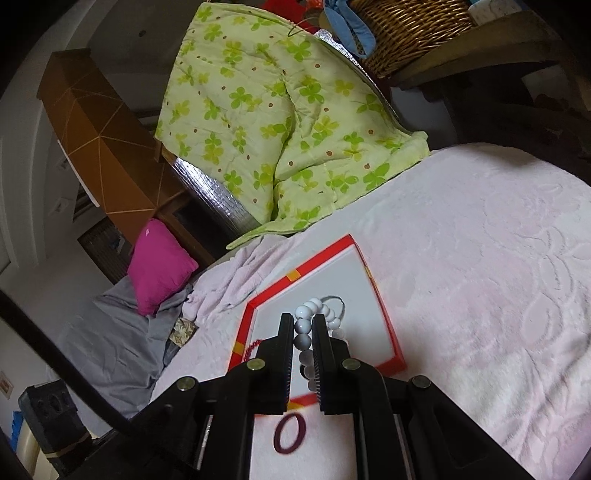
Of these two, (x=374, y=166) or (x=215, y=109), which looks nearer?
(x=374, y=166)

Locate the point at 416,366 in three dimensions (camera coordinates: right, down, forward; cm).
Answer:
(11.7, 12.0, 17.3)

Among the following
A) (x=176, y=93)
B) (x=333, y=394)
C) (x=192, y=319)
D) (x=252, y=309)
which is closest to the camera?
(x=333, y=394)

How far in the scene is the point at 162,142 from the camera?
97.3 cm

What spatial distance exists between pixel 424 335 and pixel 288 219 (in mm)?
651

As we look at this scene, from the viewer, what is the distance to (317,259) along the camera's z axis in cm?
43.1

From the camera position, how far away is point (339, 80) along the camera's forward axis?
2.318 feet

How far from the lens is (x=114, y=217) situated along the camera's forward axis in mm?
1022

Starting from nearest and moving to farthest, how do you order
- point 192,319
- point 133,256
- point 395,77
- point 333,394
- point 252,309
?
point 333,394
point 252,309
point 395,77
point 192,319
point 133,256

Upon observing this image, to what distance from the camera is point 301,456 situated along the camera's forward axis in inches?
6.22

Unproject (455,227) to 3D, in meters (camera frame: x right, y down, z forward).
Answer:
(0.235, -0.025, 0.277)

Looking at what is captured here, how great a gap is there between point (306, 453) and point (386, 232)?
364 mm

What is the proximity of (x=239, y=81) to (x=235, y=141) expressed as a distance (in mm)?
269

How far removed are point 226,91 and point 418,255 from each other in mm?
931

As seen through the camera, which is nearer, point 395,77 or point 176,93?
point 395,77

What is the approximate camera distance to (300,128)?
2.734 ft

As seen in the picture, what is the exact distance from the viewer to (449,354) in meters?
0.16

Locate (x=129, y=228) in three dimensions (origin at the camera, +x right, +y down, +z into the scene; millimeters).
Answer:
(-931, -87, 1035)

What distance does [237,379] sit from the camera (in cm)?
6.7

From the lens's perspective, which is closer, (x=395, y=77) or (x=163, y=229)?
(x=395, y=77)

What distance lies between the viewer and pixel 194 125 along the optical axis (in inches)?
35.34

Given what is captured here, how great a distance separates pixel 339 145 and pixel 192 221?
80.2 centimetres

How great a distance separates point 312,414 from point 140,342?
33.79 inches
